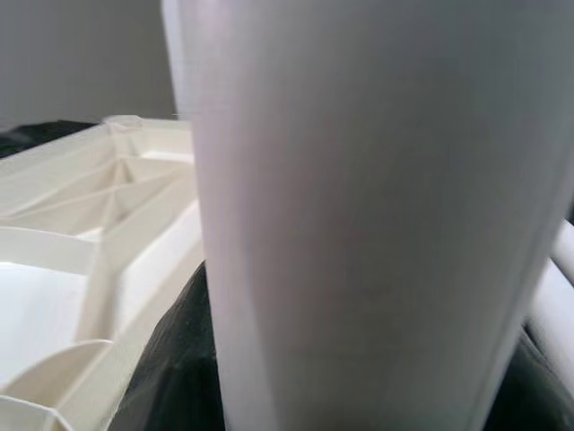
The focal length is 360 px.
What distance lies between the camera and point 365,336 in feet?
0.178

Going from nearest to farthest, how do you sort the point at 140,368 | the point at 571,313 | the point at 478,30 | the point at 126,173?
the point at 478,30
the point at 140,368
the point at 571,313
the point at 126,173

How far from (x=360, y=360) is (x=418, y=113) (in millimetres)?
37

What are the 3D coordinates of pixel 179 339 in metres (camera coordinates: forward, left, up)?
(0.062, 0.018, -0.022)

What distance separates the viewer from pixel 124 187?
35.5 cm

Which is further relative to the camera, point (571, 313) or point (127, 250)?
point (127, 250)

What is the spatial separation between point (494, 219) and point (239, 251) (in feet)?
0.117

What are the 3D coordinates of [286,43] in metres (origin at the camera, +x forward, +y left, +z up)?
(0.042, 0.000, 0.019)

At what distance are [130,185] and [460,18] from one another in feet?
1.182

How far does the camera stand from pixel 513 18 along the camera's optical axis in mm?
39

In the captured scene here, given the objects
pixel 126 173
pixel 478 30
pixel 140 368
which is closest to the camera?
pixel 478 30

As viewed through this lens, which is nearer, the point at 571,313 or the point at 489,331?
the point at 489,331

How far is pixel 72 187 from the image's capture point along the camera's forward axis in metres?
0.357

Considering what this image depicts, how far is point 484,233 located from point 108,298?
0.243m

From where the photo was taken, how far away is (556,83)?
0.137ft

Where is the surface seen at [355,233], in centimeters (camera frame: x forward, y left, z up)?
(4.8, -0.9, -0.3)

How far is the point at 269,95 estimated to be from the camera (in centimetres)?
4.5

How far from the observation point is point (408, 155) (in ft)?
0.145

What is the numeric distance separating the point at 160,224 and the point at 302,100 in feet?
0.941

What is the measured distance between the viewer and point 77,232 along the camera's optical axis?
288 mm

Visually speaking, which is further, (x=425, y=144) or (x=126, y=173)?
(x=126, y=173)

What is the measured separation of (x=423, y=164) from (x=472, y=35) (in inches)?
0.58

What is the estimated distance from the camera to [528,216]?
0.159 feet
